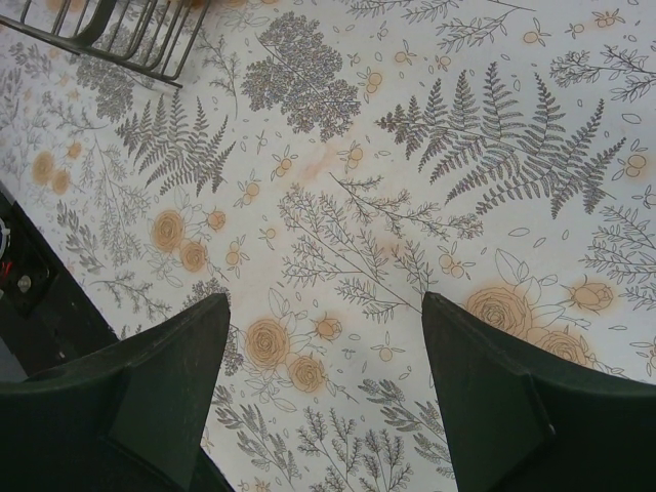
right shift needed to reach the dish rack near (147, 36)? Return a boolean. False
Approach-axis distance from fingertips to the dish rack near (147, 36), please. Looks like 355 millimeters.
